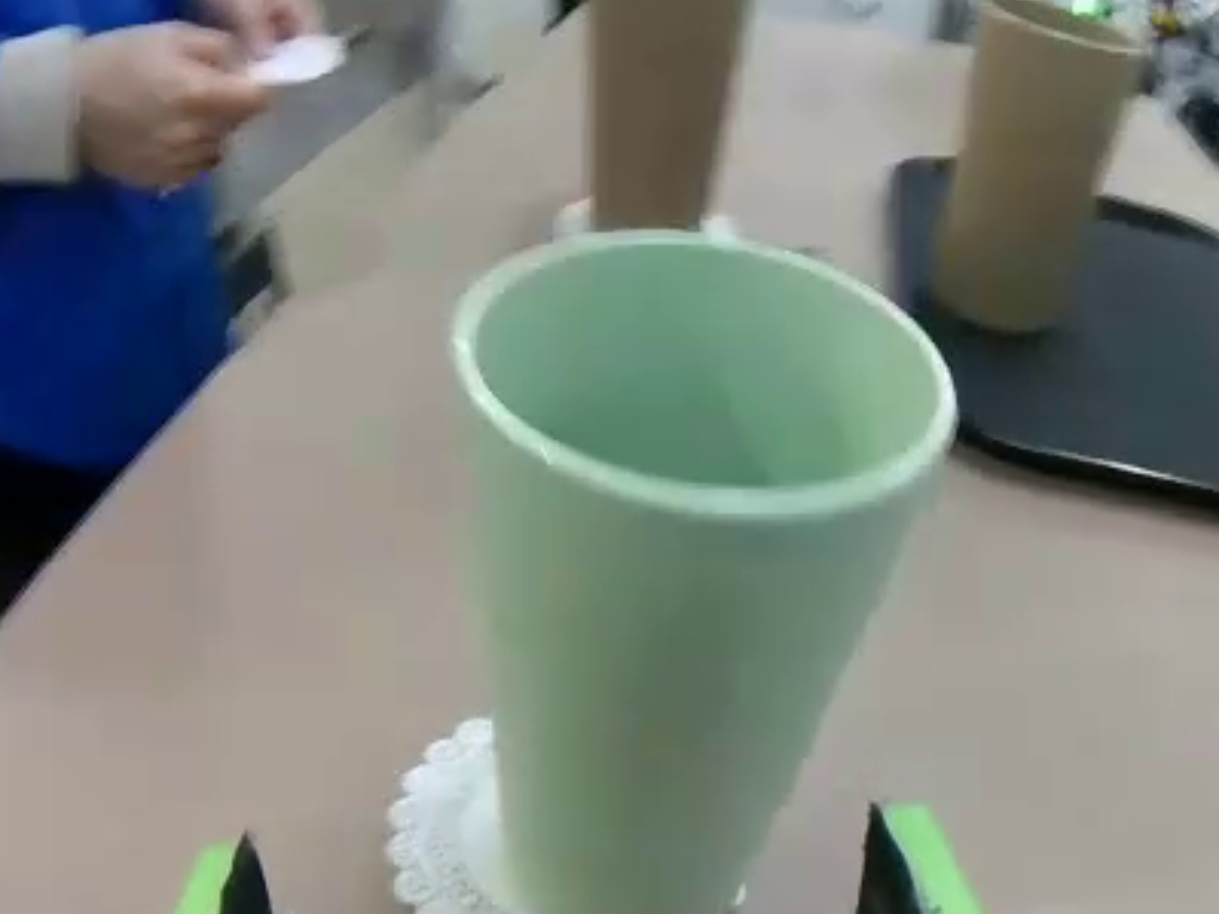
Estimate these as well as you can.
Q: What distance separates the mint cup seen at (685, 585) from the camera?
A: 17cm.
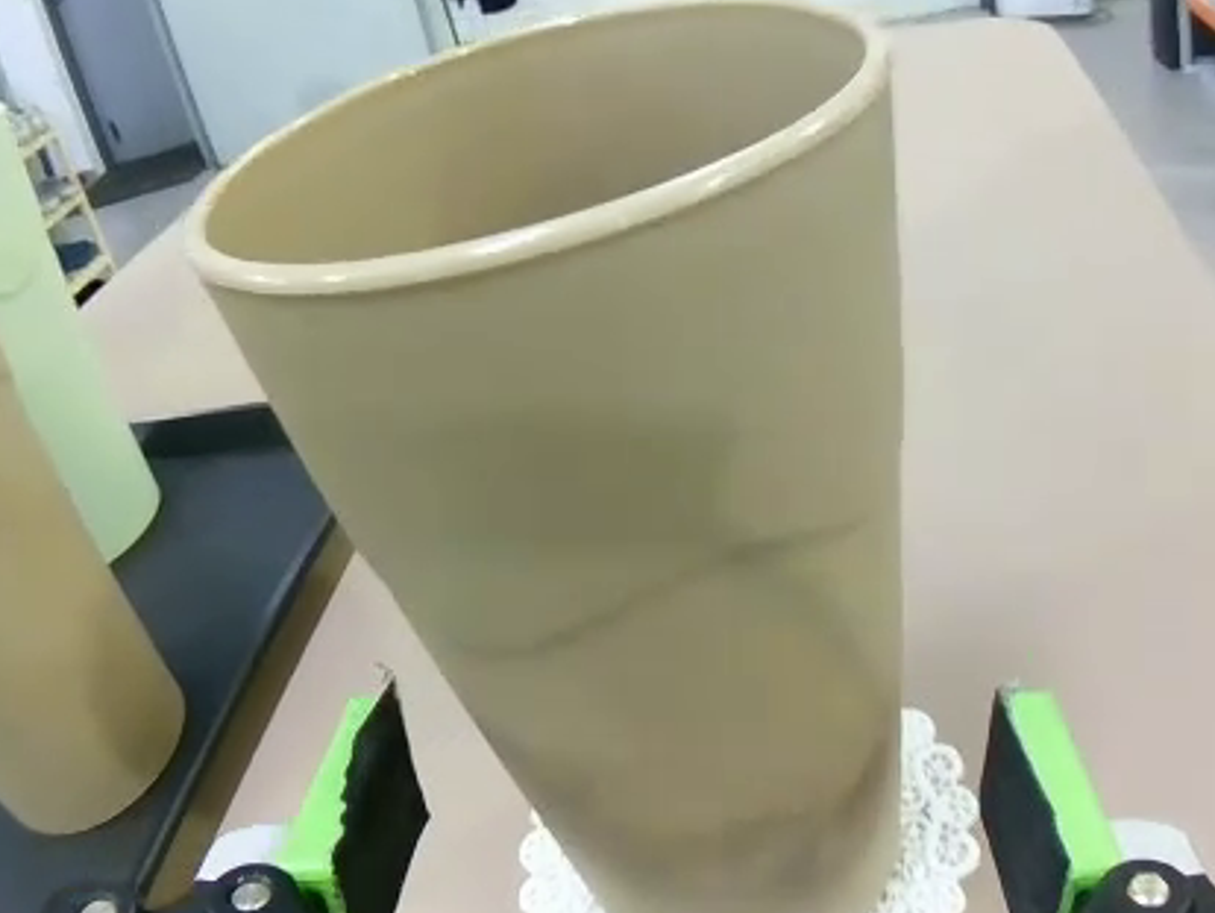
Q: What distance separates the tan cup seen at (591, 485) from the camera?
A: 10cm.
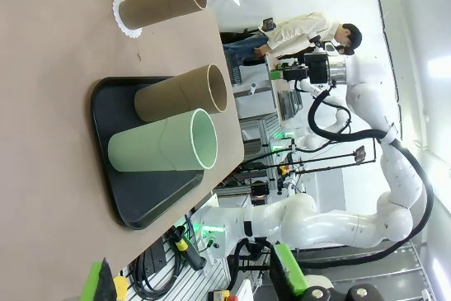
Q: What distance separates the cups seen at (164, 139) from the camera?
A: 40cm.
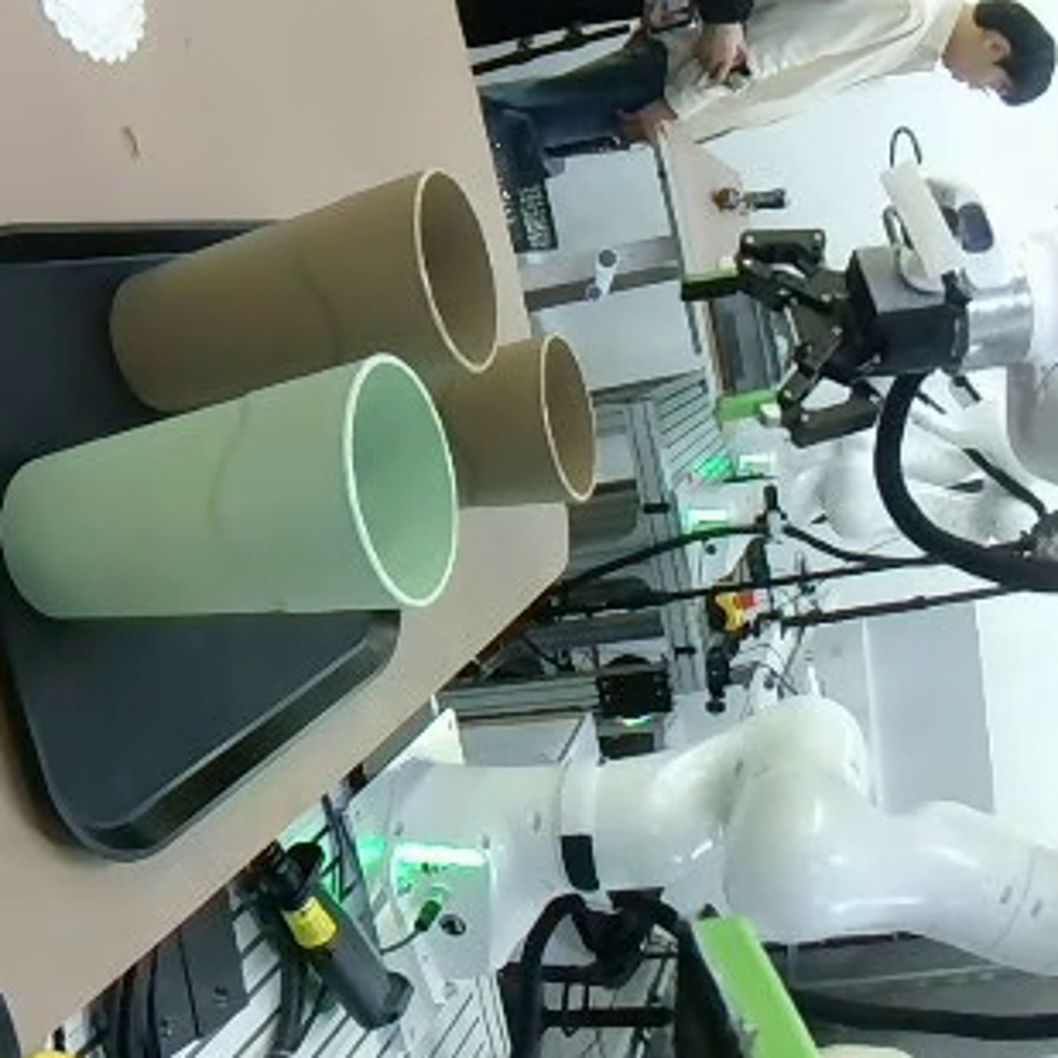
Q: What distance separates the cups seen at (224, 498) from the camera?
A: 41cm.
